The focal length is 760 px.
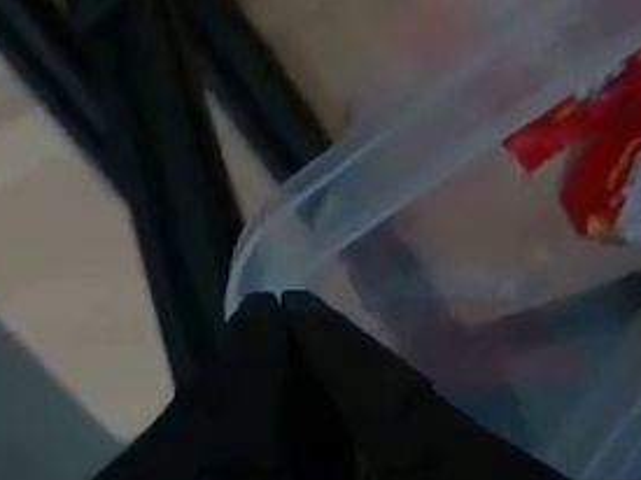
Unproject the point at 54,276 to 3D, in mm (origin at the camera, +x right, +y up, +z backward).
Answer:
(-119, -17, -325)

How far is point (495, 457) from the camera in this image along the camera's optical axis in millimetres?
65

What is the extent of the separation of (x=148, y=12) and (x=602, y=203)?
0.525 ft

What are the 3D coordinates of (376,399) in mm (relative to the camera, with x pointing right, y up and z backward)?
(5, -15, -74)

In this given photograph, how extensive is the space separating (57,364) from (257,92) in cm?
19.1

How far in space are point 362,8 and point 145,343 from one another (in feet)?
0.605

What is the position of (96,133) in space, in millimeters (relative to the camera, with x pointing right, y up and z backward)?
(-78, 37, -254)

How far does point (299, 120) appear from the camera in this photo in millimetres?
259

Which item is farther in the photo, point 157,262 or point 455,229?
point 455,229

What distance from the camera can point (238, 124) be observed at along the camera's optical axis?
253mm

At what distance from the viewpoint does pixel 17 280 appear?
328 millimetres

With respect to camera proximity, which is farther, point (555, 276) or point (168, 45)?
point (555, 276)

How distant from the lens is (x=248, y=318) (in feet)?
0.311

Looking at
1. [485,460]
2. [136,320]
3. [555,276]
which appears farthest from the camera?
[136,320]

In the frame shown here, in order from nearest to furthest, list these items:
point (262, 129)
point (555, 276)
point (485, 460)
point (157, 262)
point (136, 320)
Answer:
point (485, 460) < point (157, 262) < point (262, 129) < point (555, 276) < point (136, 320)

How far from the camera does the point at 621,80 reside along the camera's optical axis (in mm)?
246

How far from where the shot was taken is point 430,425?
0.070m

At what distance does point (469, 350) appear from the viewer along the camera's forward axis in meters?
0.329

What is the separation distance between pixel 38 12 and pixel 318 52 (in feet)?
0.307

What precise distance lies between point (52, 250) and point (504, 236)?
0.185 m

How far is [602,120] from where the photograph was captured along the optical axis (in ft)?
0.833

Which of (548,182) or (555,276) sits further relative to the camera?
(555,276)

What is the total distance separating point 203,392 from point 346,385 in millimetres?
14
